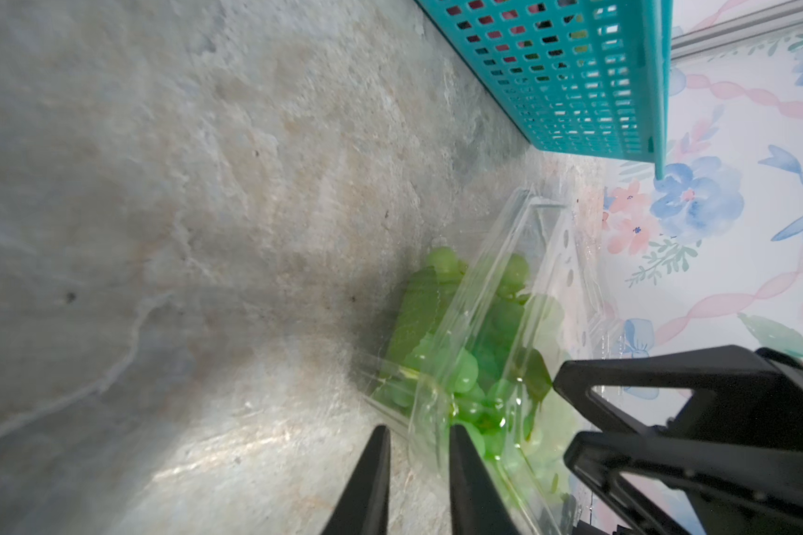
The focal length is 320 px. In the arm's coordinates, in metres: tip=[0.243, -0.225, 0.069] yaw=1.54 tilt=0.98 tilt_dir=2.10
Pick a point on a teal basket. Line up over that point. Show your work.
Teal basket: pixel (561, 37)
Where the gripper would land: (313, 389)
Offset right in the image: about 0.094 m
Offset up in the image: about 0.153 m
Image right, in the arm's axes = (cos(yaw), sin(yaw)) = (cos(1.54), sin(1.54)) = (0.031, 1.000)
Image up, in the arm's axes = (-sin(yaw), cos(yaw)) = (-1.000, 0.031)
Move = offset right * image right + offset up * image up = 0.094 * (0.031, 1.000) + 0.153 * (-1.000, 0.031) = (-0.150, 0.099) m
New position = tip + move = (0.243, -0.225) + (-0.150, 0.099) = (0.093, -0.126) m
Length of the move = sqrt((-0.150)^2 + 0.099^2) = 0.180 m
Lined up before moving (within 0.02 m)? 0.180 >= 0.02, so no
